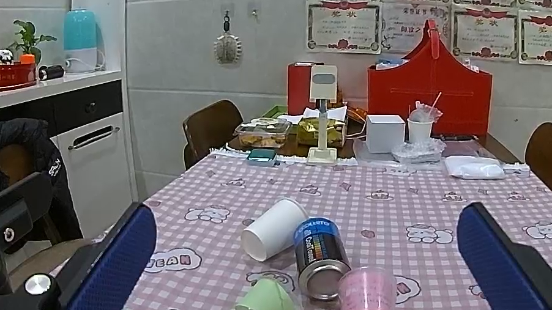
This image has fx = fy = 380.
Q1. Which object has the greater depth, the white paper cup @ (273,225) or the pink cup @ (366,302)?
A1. When the white paper cup @ (273,225) and the pink cup @ (366,302) are compared by camera distance, the farther is the white paper cup.

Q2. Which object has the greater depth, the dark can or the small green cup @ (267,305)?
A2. When the dark can and the small green cup @ (267,305) are compared by camera distance, the farther is the dark can.

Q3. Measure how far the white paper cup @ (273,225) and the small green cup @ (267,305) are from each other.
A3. A straight line from the white paper cup @ (273,225) to the small green cup @ (267,305) would be 171 mm long.

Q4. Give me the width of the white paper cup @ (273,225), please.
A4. The white paper cup @ (273,225) measures 63 mm across.

